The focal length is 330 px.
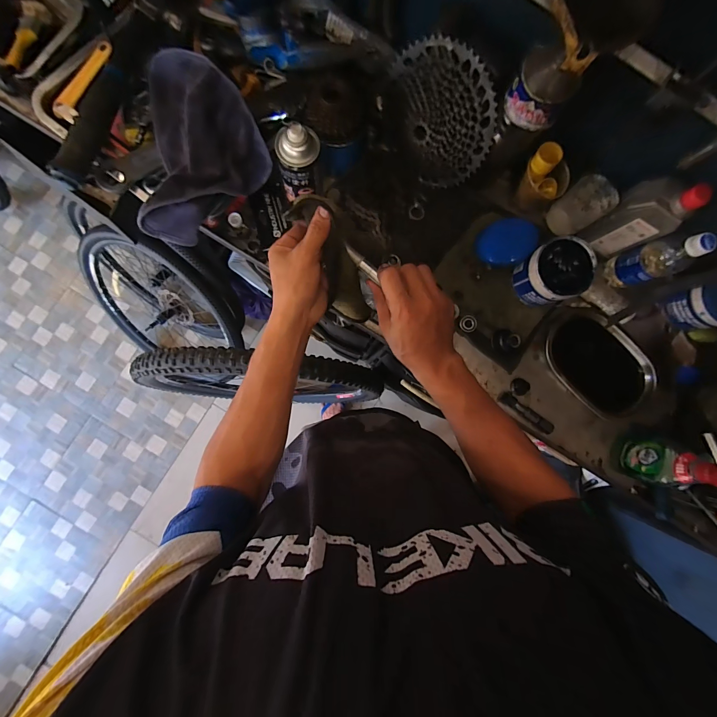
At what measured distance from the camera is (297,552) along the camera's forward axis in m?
0.23

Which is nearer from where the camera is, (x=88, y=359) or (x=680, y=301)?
(x=680, y=301)

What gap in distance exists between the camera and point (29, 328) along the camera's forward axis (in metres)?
1.43

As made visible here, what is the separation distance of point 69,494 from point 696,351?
81.94 inches

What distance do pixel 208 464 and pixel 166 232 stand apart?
0.33 m

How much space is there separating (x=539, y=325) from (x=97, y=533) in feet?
5.86

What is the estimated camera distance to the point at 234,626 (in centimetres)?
18.7

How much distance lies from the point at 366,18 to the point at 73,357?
1636mm

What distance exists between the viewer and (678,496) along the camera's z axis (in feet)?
1.94

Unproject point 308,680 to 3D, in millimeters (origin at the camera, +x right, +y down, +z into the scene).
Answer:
(-24, 156, 158)

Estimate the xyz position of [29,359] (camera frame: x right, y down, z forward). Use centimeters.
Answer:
(-140.7, 0.6, 140.1)

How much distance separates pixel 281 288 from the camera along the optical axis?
0.37 metres

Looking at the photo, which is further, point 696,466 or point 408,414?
point 408,414

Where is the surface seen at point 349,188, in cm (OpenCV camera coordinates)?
(-1.7, -32.1, 61.7)

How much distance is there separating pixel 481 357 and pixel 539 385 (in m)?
0.12

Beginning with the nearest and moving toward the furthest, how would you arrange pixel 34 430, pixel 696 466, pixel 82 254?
pixel 696 466, pixel 82 254, pixel 34 430

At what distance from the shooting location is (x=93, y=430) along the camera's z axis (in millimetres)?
1403

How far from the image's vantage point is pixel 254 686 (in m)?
0.16

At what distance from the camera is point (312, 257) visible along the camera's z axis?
14.32 inches

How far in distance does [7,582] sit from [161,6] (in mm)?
2025

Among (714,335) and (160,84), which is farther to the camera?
(714,335)

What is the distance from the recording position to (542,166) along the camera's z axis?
0.54 metres

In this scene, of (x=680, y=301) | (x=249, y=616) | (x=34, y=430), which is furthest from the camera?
(x=34, y=430)
